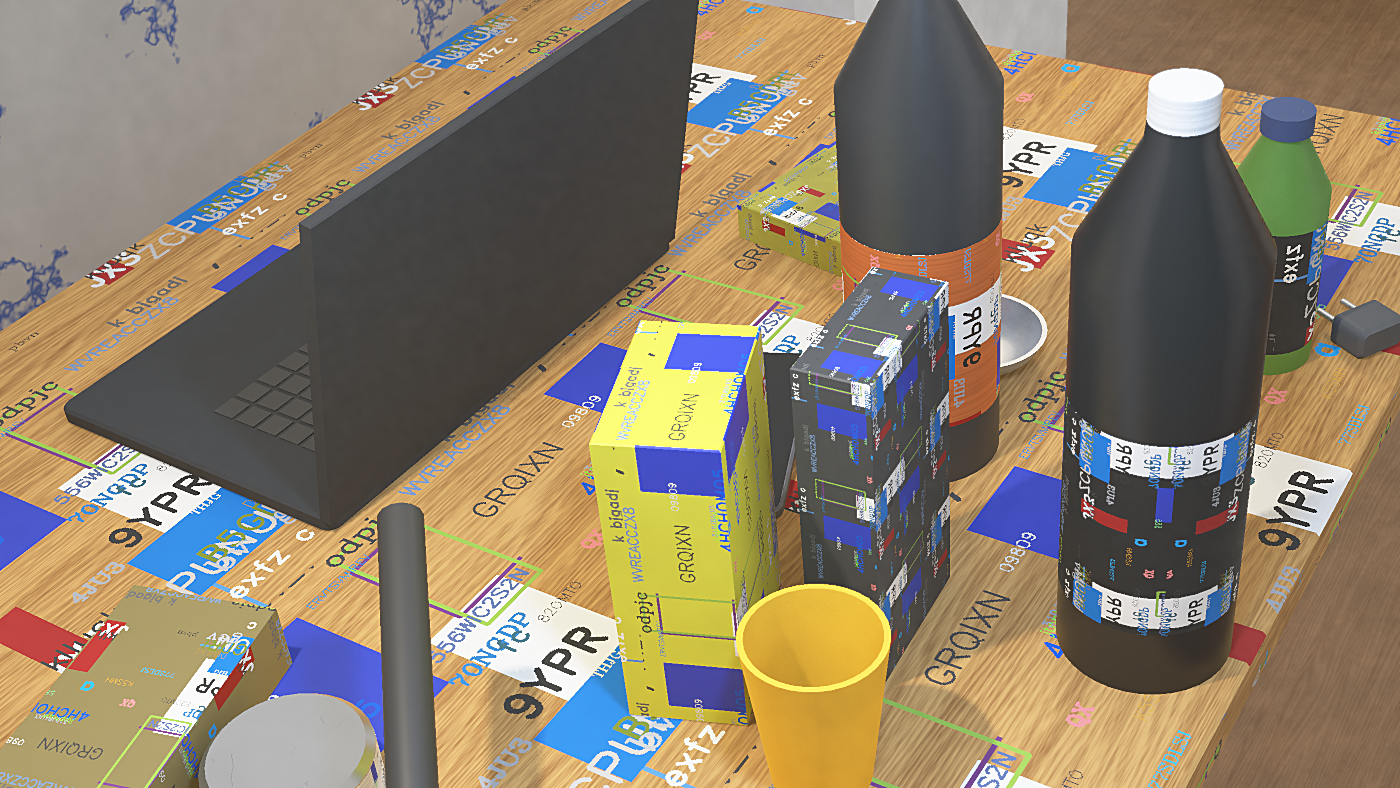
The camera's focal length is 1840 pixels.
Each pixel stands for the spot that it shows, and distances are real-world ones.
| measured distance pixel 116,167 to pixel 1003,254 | 25 in |
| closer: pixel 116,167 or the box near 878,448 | The box near 878,448 |
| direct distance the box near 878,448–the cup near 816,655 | 4 in |
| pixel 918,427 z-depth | 35 in |
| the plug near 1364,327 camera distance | 43 in |
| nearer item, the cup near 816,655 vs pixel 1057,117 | The cup near 816,655 |
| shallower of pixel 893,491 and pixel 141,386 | Pixel 893,491 |
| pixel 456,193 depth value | 40 in |
